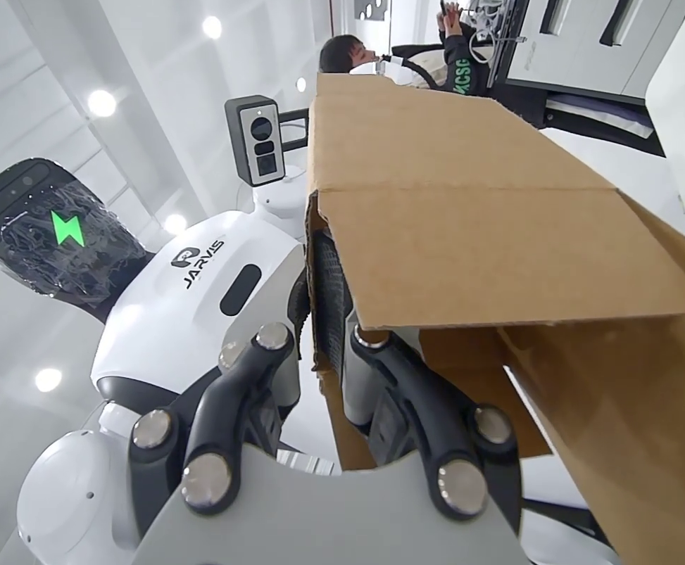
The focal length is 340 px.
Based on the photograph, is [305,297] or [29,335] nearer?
[305,297]

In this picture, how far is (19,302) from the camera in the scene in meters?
2.561

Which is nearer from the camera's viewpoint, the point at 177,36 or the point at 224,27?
the point at 177,36

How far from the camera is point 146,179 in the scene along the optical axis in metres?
3.159

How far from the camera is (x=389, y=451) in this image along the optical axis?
0.287 ft

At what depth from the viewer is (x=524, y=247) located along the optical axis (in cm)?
9.8

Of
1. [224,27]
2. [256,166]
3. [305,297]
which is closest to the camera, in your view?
[305,297]

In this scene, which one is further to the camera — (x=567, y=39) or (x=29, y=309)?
(x=29, y=309)

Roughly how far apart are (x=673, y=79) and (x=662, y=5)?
12.04 inches

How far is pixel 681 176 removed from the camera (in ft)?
1.219

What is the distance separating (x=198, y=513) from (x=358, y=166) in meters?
0.106

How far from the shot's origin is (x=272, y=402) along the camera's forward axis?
3.43 inches

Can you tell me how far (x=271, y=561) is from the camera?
0.055 metres

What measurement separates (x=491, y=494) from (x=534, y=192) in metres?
0.096

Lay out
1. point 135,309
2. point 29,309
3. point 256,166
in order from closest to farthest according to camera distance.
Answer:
point 256,166 < point 135,309 < point 29,309

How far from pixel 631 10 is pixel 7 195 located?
107.1 centimetres

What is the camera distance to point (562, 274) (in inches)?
3.65

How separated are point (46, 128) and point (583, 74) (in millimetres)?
3172

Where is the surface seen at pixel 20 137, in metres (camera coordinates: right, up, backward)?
(-2.220, 0.982, -2.111)

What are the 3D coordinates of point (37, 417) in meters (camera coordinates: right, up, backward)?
(-2.680, -1.193, -2.902)

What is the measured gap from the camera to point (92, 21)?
234.2cm

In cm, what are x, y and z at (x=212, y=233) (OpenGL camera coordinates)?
(-16.5, 5.9, -41.2)

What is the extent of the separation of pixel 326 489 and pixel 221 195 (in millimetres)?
4504
